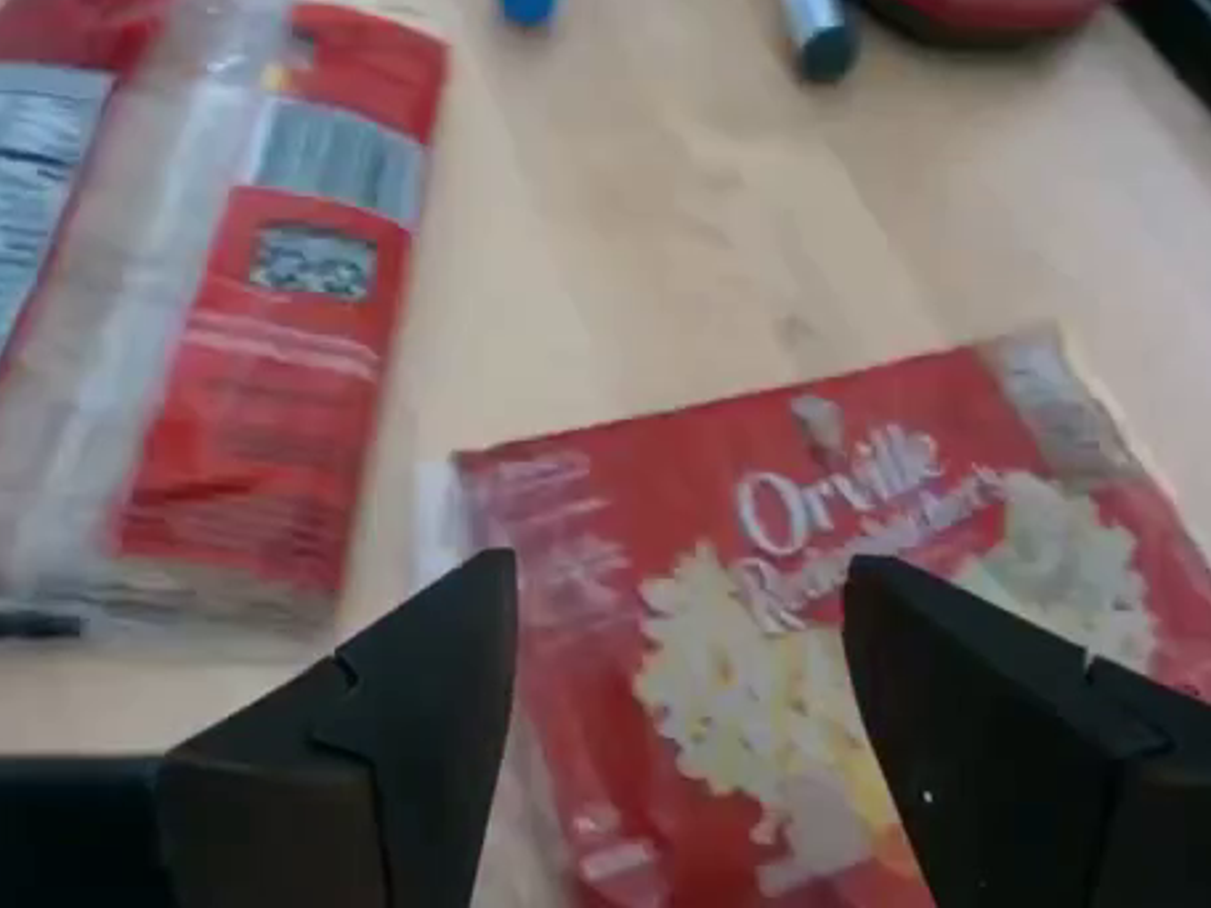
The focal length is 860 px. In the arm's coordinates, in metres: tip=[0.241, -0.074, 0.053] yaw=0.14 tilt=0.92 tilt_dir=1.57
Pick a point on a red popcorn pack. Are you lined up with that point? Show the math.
Red popcorn pack: at (62, 415)
Where the gripper would land, going straight down: (610, 673)
Error right in the image: about -0.099 m
Error up in the image: about 0.039 m
Image right, in the arm's axes = (cos(yaw), sin(yaw)) = (cos(0.14), sin(0.14)) = (0.990, 0.140)
Image up, in the arm's axes = (-sin(yaw), cos(yaw)) = (-0.140, 0.990)
Move = error right * image right + error up * image up = -0.099 * (0.990, 0.140) + 0.039 * (-0.140, 0.990) = (-0.103, 0.025) m
Target = tip + move = (0.241, -0.074) + (-0.103, 0.025) = (0.138, -0.049) m
Length of the move = sqrt((-0.103)^2 + 0.025^2) = 0.106 m
Lined up (within 0.02 m)? 0.106 >= 0.02, so no
